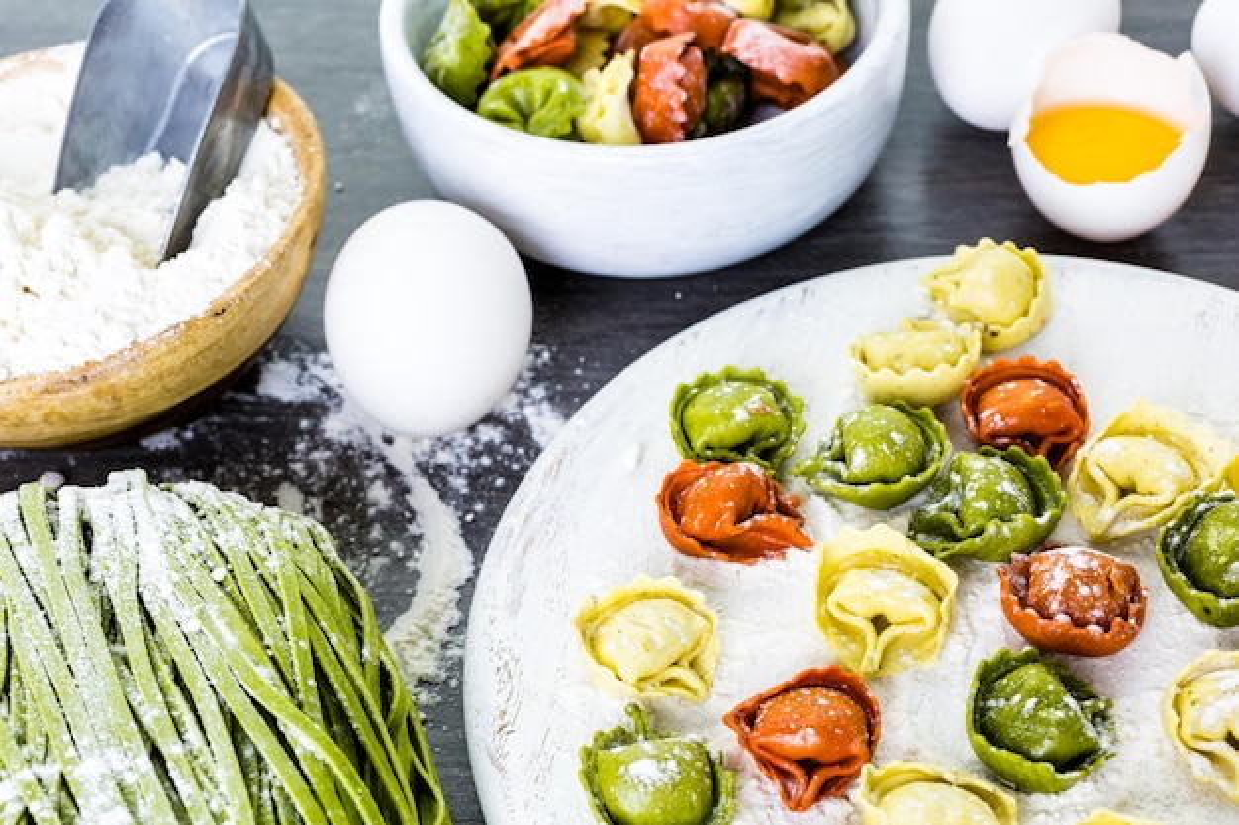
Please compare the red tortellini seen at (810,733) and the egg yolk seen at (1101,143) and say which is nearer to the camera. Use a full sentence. Comparing the red tortellini seen at (810,733) with the egg yolk seen at (1101,143), the nearer to the camera is the red tortellini.
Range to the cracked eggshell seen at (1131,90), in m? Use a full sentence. The cracked eggshell seen at (1131,90) appears at a camera distance of 0.550m.
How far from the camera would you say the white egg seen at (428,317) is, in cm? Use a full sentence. The z-distance from the camera to the white egg seen at (428,317) is 51.0cm.
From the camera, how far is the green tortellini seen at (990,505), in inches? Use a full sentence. Looking through the camera, the green tortellini seen at (990,505) is about 18.7in away.
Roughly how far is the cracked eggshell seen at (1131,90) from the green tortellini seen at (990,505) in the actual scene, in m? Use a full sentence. As the crow flies, the cracked eggshell seen at (1131,90) to the green tortellini seen at (990,505) is 0.130m.
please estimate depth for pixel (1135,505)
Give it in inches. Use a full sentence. In camera coordinates, pixel (1135,505) has a depth of 18.7in.
